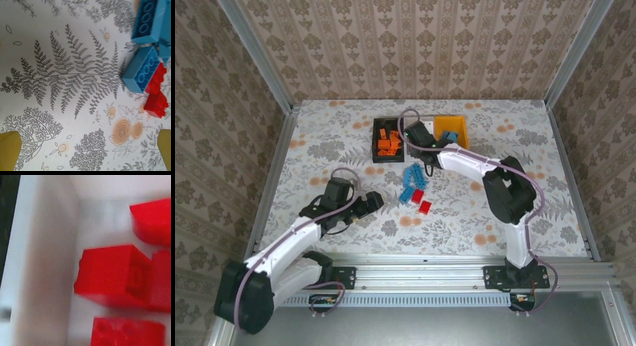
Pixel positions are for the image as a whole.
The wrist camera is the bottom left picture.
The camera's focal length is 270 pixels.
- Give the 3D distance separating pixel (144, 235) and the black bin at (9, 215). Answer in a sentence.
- That's roughly 92mm.
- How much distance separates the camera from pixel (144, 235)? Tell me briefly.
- Depth: 191mm.
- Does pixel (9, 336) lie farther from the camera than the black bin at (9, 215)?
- no
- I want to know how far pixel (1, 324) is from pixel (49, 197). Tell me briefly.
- 79mm or so.
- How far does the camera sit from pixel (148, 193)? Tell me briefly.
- About 215mm from the camera.
